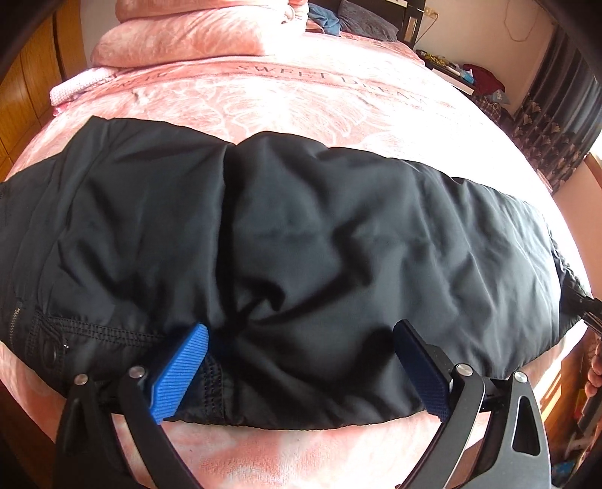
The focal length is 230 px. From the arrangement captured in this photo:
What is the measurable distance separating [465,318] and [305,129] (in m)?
0.244

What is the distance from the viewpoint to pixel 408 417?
0.343 ft

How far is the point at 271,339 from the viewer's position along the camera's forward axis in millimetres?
102

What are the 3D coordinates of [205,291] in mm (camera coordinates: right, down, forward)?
(-49, 18, 110)

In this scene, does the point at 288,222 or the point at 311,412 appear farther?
the point at 288,222

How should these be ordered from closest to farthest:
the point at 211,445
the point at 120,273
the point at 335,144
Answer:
the point at 211,445, the point at 120,273, the point at 335,144

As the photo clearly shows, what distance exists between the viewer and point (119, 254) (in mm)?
108

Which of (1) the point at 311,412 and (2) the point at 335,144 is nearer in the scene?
(1) the point at 311,412

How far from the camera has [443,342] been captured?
11.1cm

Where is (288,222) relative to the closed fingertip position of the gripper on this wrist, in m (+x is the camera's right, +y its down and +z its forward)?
(-0.007, -0.054, 0.002)

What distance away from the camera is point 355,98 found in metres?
0.306

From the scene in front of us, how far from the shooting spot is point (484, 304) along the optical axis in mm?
123

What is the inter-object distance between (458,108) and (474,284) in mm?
635

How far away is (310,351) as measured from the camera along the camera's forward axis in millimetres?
100

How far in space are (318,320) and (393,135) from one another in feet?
0.894

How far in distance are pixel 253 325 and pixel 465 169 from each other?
0.349 metres

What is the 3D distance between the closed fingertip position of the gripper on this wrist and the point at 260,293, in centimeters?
3.1

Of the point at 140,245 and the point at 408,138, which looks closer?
the point at 140,245

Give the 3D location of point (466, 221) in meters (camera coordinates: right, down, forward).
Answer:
(0.148, -0.031, 0.166)

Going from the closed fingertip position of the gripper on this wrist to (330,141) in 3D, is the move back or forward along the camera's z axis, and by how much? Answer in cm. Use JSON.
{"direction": "forward", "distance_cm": 10.2}

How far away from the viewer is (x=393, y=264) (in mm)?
129

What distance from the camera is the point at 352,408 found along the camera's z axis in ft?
0.303

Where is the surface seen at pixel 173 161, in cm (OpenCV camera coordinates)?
(-8.8, -6.6, 13.3)

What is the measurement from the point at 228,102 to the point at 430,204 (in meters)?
0.277

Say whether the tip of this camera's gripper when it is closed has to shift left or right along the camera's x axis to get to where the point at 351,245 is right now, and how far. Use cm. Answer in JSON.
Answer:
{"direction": "right", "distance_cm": 3.0}

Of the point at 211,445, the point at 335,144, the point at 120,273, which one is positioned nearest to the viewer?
the point at 211,445

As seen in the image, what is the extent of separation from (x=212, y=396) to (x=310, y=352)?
0.173ft
